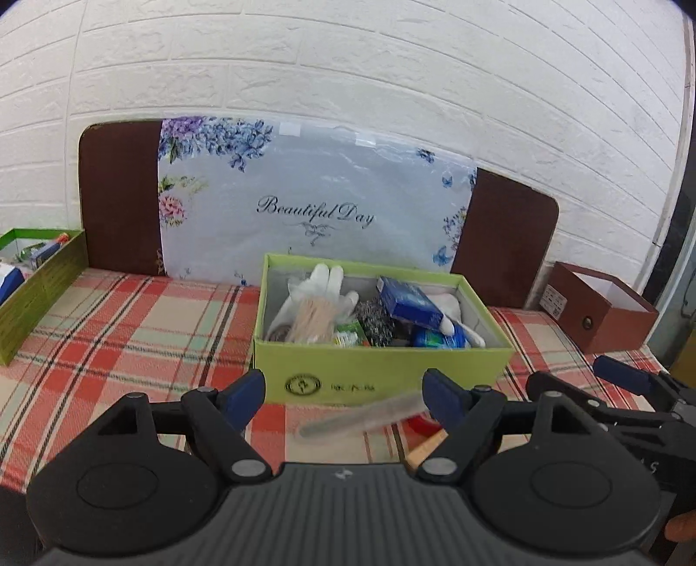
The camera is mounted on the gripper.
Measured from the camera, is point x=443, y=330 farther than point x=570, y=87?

No.

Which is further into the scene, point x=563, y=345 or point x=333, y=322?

Point x=563, y=345.

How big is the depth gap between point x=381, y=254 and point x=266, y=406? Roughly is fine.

Approx. 194 mm.

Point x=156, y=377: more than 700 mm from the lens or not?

No.

